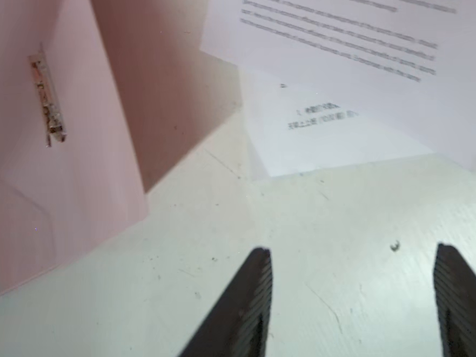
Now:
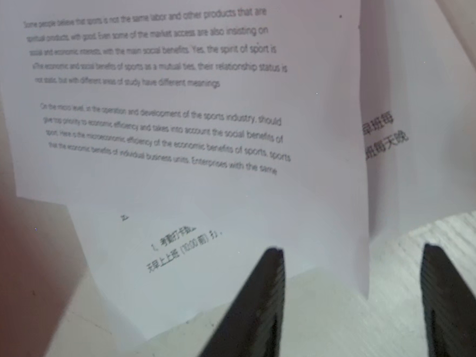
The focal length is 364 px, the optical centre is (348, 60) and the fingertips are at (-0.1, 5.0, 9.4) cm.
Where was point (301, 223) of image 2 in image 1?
[431, 121]
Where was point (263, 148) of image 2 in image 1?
[414, 62]
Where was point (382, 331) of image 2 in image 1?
[461, 212]
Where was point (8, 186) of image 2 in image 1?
[189, 42]
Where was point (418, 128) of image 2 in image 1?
out of view
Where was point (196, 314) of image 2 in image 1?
[313, 169]
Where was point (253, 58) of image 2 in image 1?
out of view
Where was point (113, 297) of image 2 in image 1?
[255, 140]
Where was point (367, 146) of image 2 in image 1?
out of view
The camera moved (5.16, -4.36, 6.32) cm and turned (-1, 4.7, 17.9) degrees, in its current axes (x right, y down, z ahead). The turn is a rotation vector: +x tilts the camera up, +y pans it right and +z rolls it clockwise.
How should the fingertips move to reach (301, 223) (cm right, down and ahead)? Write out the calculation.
Same point in image 1: (431, 121)
Lens distortion: small
Corrected for the turn = (431, 121) rotated by (1, -4.7, -17.9) degrees = (414, 90)
Shift in y = 90 - 223 = -133 px
Pixels from centre = 90 - 60 = 30 px
Depth = (focal length * move down - pixels from centre * move ahead) / shift = (364 * (-4.36) - 30 * 6.32) / (-133) = (-1587.04 - 189.6) / (-133) = -1776.64 / (-133) = 13.4 cm
Right of the camera ~ -1.7 cm
Down from the camera ~ 5.6 cm
From the fingertips = (right, down, depth) - fingertips = (-1.7, 5.6, 13.4) - (-0.1, 5.0, 9.4) = (-1.6, 0.6, 4.0) cm
Between the fingers? no
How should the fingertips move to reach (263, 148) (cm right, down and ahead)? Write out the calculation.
Same point in image 1: (414, 62)
Lens distortion: small
Corrected for the turn = (414, 62) rotated by (1, -4.7, -17.9) degrees = (381, 40)
Shift in x = 381 - 263 = 118 px
Pixels from centre = 381 - 348 = 33 px
Depth = (focal length * move right - pixels from centre * move ahead) / shift = (364 * 5.16 - 33 * 6.32) / 118 = (1878.24 - 208.56) / 118 = 1669.68 / 118 = 14.1 cm
Right of the camera ~ -3.3 cm
Down from the camera ~ 3.2 cm
From the fingertips = (right, down, depth) - fingertips = (-3.3, 3.2, 14.1) - (-0.1, 5.0, 9.4) = (-3.2, -1.8, 4.7) cm
Between the fingers? no
